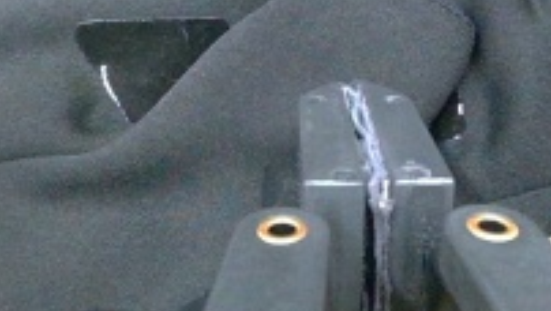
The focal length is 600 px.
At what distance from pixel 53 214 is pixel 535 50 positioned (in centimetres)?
9.6

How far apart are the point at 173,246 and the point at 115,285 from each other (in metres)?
0.01

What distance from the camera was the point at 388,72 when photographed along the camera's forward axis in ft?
0.38

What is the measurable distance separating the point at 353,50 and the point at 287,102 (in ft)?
0.06

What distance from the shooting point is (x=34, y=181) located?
0.359 ft

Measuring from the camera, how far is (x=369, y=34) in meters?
0.12

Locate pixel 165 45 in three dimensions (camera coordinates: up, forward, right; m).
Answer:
(0.022, 0.118, -0.022)

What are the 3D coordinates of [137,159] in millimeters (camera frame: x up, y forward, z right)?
(0, 109, -25)

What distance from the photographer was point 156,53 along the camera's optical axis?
0.386 ft

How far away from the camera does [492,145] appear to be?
11.1 cm

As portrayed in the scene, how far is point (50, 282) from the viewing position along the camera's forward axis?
10.6cm

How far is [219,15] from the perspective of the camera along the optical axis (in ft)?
0.39

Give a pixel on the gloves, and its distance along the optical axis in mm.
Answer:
[173,36], 119 mm

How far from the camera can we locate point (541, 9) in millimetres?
117

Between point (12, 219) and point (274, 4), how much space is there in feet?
0.21
